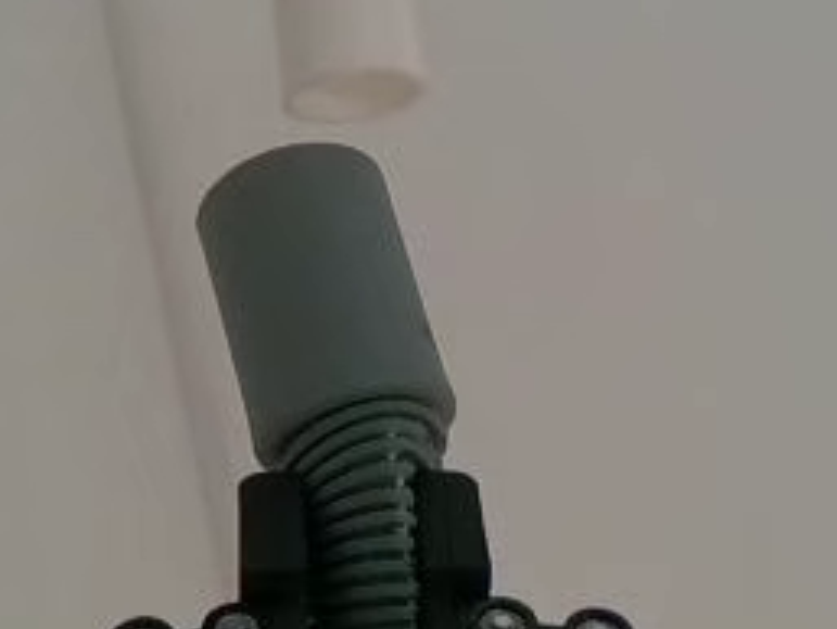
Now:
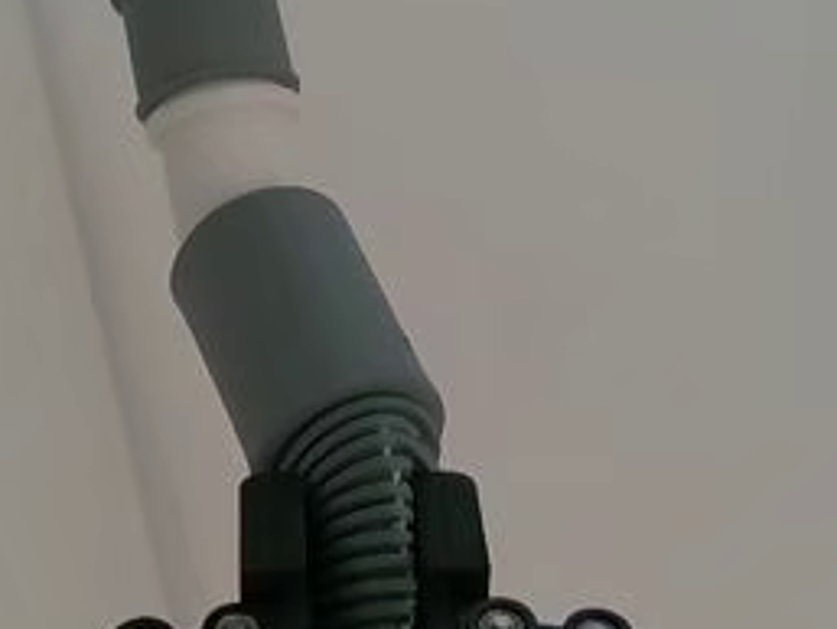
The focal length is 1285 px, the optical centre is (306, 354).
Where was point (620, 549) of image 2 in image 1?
[658, 476]
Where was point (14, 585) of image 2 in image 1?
[70, 462]
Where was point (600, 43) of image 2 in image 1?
out of view
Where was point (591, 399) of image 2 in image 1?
[635, 326]
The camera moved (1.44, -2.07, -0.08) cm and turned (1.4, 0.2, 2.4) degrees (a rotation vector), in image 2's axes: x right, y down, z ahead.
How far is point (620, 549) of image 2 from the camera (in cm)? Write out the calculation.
In image 1: (658, 476)
Lens distortion: small
With the camera's turn undone = (658, 476) rotated by (-1.4, -0.2, -2.4) degrees = (660, 493)
Disparity in y = 493 - 549 = -56 px
Pixels from centre = 493 - 354 = 139 px
Depth = (focal length × move down - pixels from centre × move ahead) / disparity = (1285 × (-2.07) - 139 × (-0.08)) / (-56) = (-2659.95 - (-11.12)) / (-56) = -2648.83 / (-56) = 47.3 cm
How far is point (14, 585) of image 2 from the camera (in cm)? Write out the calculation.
In image 1: (70, 462)
Lens distortion: small
With the camera's turn undone = (70, 462) rotated by (-1.4, -0.2, -2.4) degrees = (70, 504)
Disparity in y = 504 - 585 = -81 px
Pixels from centre = 504 - 354 = 150 px
Depth = (focal length × move down - pixels from centre × move ahead) / disparity = (1285 × (-2.07) - 150 × (-0.08)) / (-81) = (-2659.95 - (-12)) / (-81) = -2647.95 / (-81) = 32.7 cm
